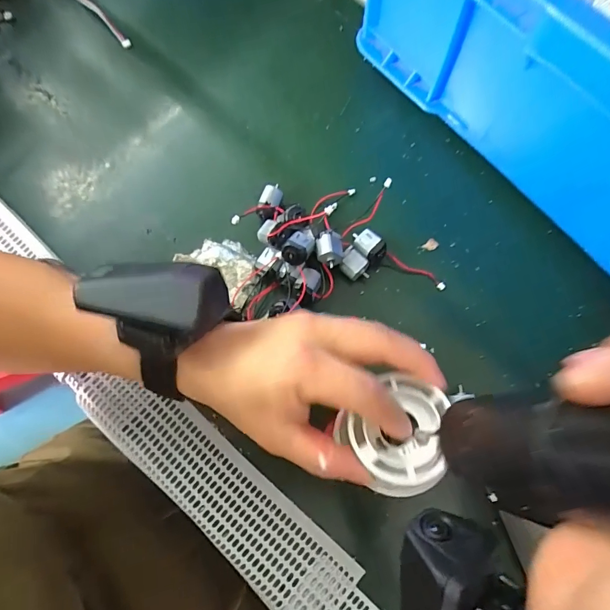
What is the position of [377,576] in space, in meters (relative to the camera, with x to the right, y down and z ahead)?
(0.048, 0.176, 0.258)

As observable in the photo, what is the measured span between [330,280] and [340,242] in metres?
0.030

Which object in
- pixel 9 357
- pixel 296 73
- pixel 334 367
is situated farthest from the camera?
pixel 296 73

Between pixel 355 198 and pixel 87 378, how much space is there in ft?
0.815

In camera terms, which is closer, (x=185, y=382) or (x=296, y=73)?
(x=185, y=382)

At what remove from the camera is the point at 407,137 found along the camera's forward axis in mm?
356

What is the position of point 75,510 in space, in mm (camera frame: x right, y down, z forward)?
(-178, 161, 321)

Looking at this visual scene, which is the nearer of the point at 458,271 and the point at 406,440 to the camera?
the point at 406,440

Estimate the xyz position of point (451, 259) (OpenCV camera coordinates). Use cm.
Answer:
(11.8, -3.6, 33.0)

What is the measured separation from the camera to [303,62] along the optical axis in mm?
409

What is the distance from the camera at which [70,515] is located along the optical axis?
1.038 ft

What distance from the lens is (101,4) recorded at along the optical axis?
0.426 meters

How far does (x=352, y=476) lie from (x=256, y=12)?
441 millimetres

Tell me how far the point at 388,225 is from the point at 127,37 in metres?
0.300

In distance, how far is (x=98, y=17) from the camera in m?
0.406

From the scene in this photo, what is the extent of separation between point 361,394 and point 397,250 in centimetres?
16.8

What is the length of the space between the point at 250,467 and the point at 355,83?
33.6cm

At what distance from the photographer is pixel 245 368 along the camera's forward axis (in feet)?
0.658

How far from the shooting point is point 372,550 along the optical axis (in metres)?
0.264

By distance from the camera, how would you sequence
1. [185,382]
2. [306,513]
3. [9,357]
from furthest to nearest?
[306,513] > [9,357] > [185,382]

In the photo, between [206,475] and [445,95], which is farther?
[445,95]

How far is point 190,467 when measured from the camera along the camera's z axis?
0.282 meters

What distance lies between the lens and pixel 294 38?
1.357ft
